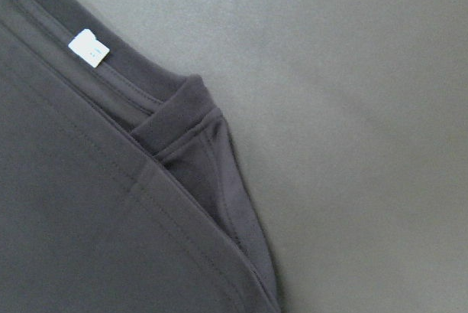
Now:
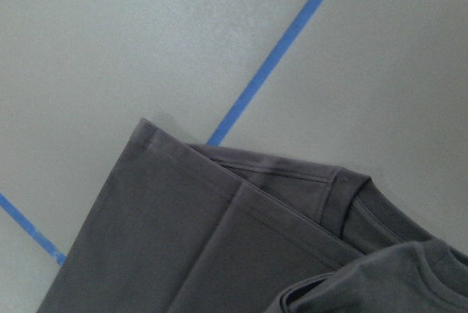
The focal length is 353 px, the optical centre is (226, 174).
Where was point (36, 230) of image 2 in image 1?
out of view
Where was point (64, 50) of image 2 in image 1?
out of view
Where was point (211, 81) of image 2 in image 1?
out of view
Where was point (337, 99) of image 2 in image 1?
out of view
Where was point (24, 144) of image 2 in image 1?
out of view
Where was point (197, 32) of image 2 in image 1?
out of view
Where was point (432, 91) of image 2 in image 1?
out of view
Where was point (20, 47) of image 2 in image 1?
out of view
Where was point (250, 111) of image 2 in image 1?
out of view
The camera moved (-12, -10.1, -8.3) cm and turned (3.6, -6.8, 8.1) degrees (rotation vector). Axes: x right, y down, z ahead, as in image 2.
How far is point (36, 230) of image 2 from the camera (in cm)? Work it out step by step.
Match in image 1: out of view, so can't triangulate
Depth by eye: about 34.1 cm
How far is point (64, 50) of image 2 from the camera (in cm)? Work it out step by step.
Match in image 1: out of view, so can't triangulate
Depth by eye: about 33.7 cm
